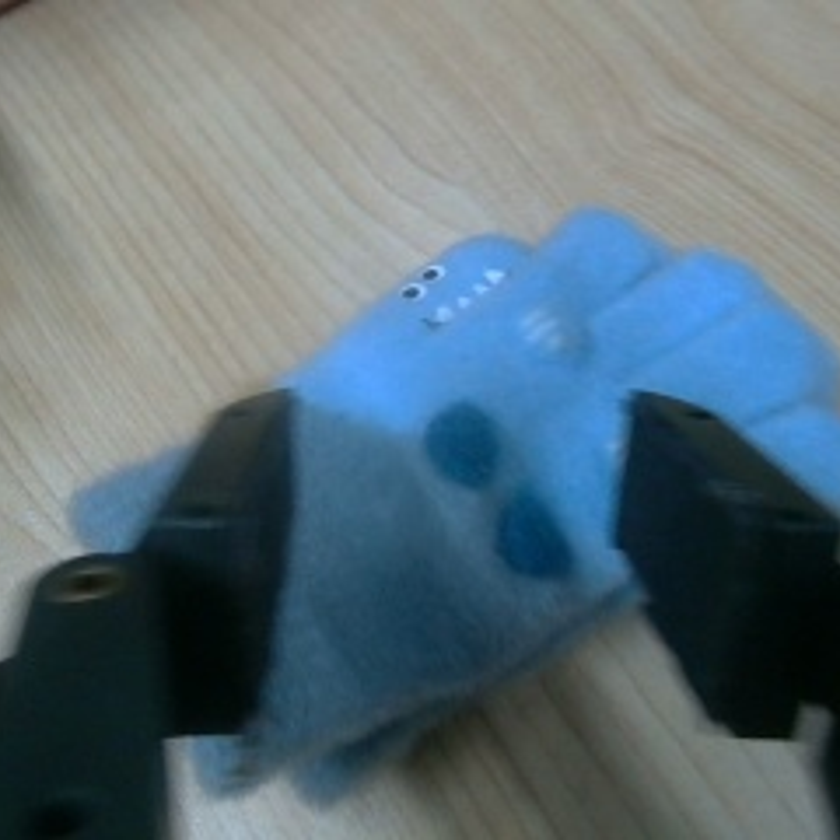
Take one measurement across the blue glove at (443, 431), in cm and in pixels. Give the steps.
Physical size ≈ 7.2 cm
Endpoints: (375, 307), (563, 647)
Apparent size = √((563 − 375)² + (647 − 307)²) = 389 px
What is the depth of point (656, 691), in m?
0.134
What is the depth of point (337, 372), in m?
0.144
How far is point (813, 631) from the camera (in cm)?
7.1
